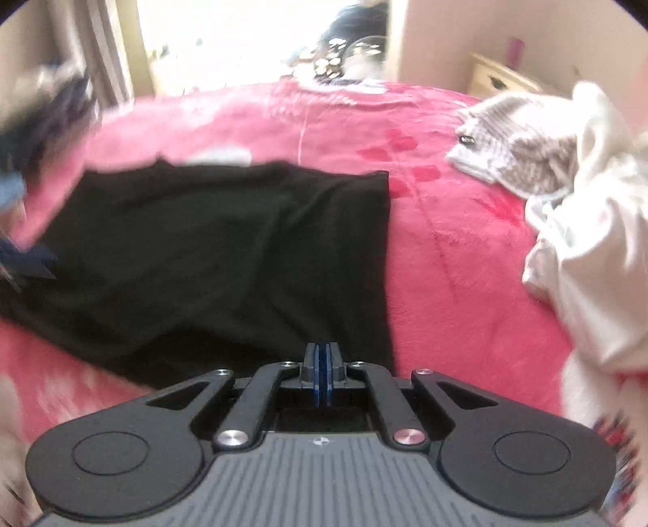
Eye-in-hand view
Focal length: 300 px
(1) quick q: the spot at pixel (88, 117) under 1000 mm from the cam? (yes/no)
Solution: yes
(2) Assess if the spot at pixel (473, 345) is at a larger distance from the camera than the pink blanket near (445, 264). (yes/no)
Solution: no
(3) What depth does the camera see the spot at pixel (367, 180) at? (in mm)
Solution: It's 309 mm away.
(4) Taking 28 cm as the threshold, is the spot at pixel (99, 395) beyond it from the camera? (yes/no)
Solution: no
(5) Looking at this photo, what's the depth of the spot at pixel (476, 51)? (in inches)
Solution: I'd estimate 41.5 in.
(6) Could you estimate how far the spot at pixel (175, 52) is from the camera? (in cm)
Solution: 135.8 cm.
